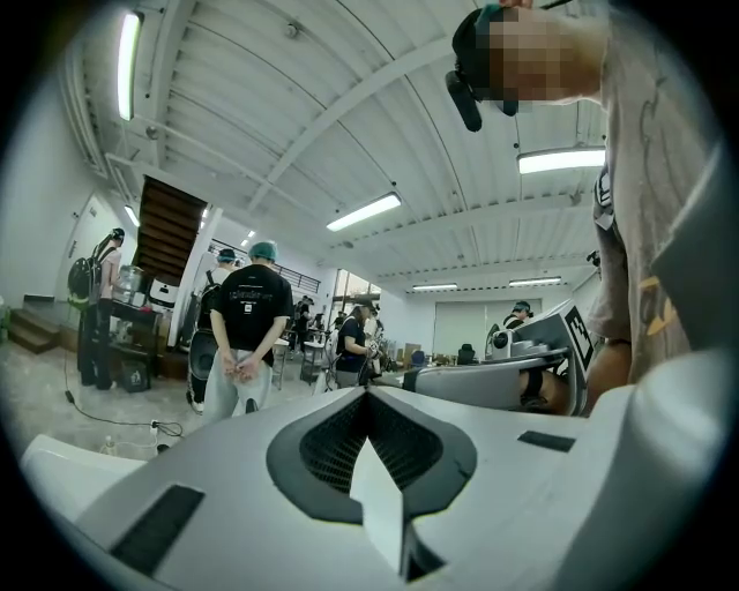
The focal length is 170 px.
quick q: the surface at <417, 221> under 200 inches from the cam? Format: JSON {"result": true}
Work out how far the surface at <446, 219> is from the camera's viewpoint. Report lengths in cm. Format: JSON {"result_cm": 225.3}
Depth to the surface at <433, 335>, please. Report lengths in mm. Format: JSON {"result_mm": 5426}
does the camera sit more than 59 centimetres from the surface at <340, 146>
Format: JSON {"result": true}
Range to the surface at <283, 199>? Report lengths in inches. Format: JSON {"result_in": 91.1}
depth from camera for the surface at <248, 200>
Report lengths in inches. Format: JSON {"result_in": 89.8}
